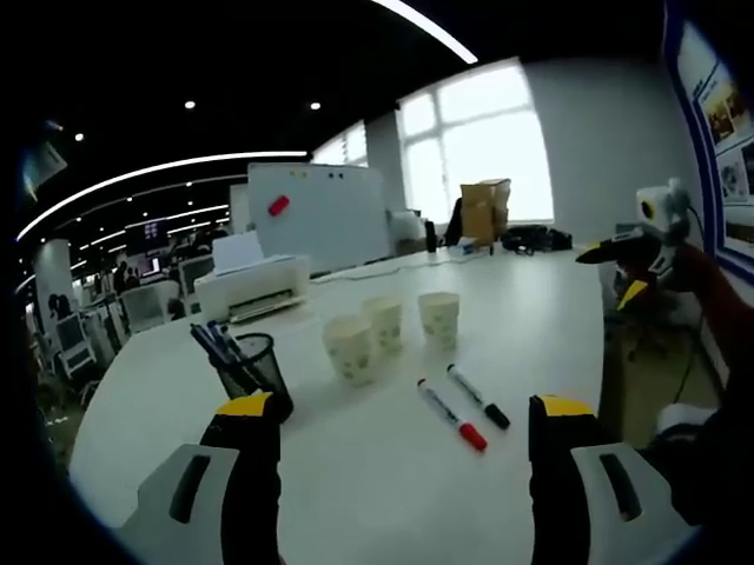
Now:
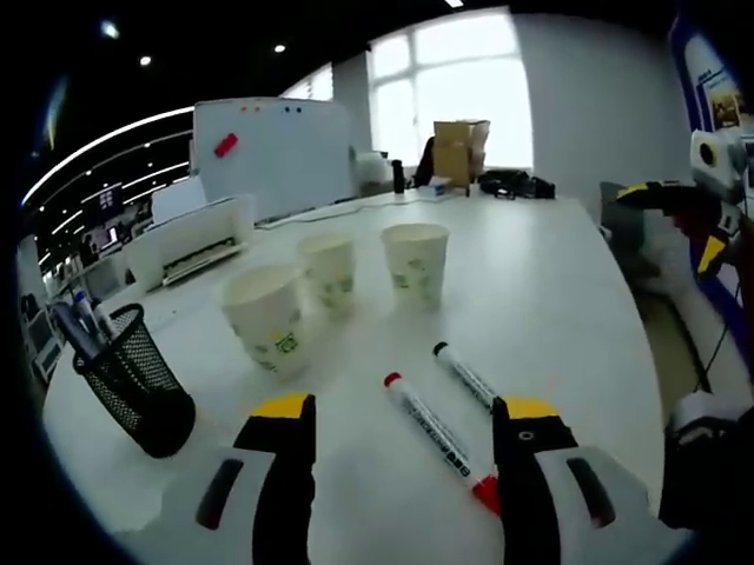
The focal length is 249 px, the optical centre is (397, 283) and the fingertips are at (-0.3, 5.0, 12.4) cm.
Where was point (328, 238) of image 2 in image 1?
[382, 301]
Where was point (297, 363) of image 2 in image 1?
[367, 375]
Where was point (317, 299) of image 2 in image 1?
[377, 340]
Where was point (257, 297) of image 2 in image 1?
[352, 334]
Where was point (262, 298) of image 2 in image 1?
[354, 335]
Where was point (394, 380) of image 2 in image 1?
[421, 383]
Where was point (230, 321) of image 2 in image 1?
[328, 348]
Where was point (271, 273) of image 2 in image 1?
[356, 321]
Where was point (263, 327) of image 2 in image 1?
[353, 351]
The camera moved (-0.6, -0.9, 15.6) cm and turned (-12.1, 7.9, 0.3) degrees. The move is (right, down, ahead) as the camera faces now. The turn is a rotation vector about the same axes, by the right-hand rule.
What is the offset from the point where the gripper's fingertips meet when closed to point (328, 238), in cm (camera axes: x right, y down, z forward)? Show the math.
Same point in image 1: (382, 301)
Lens distortion: too large to triangulate
Estimated depth ≈ 26.5 cm
Right of the camera ≈ -7.7 cm
Down from the camera ≈ -5.0 cm
Offset = (right, down, depth) - fingertips = (-7.7, -5.0, 26.5) - (-0.3, 5.0, 12.4) = (-7.4, -10.0, 14.1) cm
Would closing now pinch that exact spot? no
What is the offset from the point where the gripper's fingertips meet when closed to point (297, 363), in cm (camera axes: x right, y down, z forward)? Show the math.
Same point in image 1: (367, 375)
Lens distortion: small
Without the rotation = (367, 375) rotated by (12.1, -7.9, -0.3) degrees = (334, 321)
Parallax in y = 321 - 363 = -42 px
Pixels from centre = 321 - 283 = 38 px
Depth = (focal length * move down - pixels from centre * move ahead) / parallax = (249 * (-0.9) - 38 * 15.6) / (-42) = (-224.1 - 592.8) / (-42) = -816.9 / (-42) = 19.4 cm
Right of the camera ≈ -8.7 cm
Down from the camera ≈ 6.9 cm
Offset = (right, down, depth) - fingertips = (-8.7, 6.9, 19.4) - (-0.3, 5.0, 12.4) = (-8.4, 1.9, 7.0) cm
Would closing now pinch that exact spot? no
